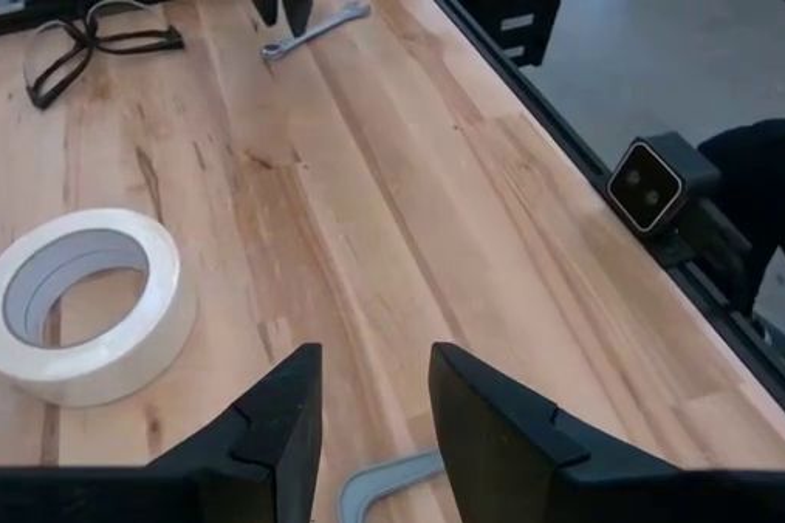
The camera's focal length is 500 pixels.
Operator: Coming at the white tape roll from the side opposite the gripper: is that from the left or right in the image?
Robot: left
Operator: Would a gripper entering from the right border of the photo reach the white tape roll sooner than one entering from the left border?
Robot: no
